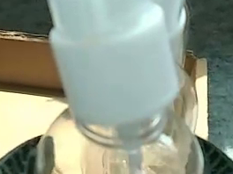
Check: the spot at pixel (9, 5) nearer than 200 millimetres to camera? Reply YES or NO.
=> NO.
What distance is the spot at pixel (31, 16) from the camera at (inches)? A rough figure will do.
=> Around 12 inches.
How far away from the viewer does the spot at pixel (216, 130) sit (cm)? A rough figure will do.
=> Around 24 centimetres.
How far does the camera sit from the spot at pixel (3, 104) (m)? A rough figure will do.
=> Around 0.25 metres.
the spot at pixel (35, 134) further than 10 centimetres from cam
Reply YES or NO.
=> YES.
